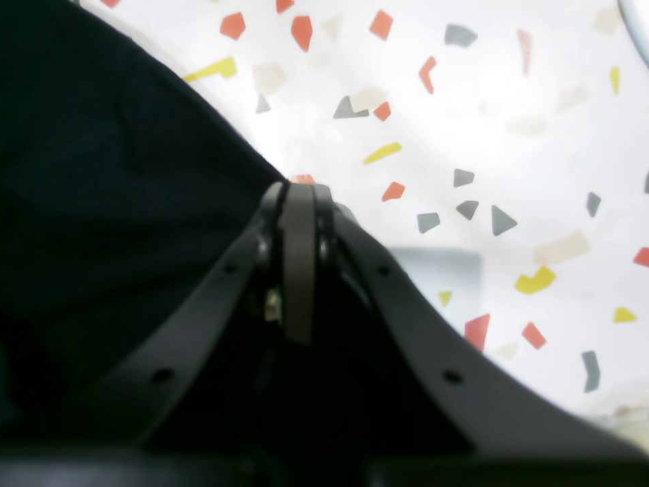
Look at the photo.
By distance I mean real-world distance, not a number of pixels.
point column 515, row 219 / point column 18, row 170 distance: 17.8 cm
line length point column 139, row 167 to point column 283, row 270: 7.0 cm
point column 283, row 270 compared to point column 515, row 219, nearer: Point column 283, row 270
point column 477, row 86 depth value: 12.9 cm
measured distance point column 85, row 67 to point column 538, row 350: 18.6 cm
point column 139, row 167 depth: 12.6 cm
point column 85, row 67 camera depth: 12.3 cm
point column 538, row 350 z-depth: 13.5 cm
